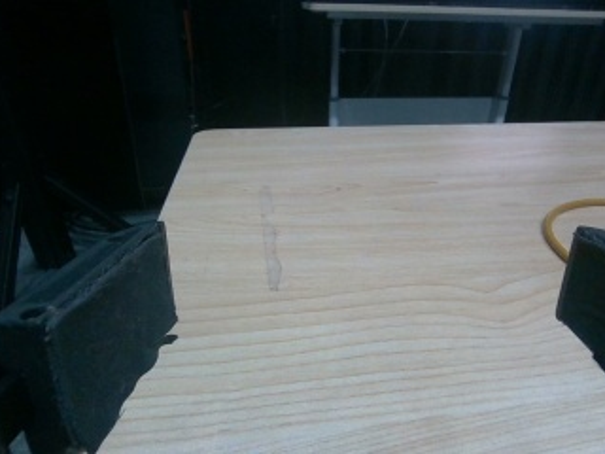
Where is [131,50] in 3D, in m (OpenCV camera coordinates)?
(-0.485, -0.503, 1.193)

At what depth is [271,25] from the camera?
1.513 metres

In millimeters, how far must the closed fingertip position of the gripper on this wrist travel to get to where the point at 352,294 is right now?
120

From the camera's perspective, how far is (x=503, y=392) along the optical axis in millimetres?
168

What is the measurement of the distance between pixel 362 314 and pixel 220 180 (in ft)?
0.704

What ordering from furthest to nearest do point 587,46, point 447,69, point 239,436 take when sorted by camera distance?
point 587,46, point 447,69, point 239,436

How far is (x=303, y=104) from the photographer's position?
66.29 inches

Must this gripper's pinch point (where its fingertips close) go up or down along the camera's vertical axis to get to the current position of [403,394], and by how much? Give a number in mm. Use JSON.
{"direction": "down", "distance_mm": 62}

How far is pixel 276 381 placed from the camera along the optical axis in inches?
6.98

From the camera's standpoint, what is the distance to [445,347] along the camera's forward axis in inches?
7.54

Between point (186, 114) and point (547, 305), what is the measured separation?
4.274 feet

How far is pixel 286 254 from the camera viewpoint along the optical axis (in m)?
0.267

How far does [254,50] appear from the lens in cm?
163.2

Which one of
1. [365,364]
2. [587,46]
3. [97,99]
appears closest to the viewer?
[365,364]

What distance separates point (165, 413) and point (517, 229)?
0.257 m

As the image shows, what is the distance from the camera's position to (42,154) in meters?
1.215

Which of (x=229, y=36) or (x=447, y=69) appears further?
(x=447, y=69)

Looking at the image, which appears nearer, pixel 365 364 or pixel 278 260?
pixel 365 364

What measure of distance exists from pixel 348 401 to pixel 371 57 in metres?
1.878

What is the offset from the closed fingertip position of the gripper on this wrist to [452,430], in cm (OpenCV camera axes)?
(4.1, 7.1, 4.1)

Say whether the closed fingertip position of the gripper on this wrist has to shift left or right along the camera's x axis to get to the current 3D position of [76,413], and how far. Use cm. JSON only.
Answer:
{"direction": "left", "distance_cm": 5.0}

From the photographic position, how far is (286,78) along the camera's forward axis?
1.576 metres

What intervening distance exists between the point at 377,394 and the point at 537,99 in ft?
8.243

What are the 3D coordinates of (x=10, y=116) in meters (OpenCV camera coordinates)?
(-0.751, -0.285, 1.099)

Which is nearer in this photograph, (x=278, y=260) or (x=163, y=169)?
(x=278, y=260)

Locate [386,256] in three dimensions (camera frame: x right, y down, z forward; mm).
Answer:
(55, 19, 264)

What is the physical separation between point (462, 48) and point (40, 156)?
175.3cm
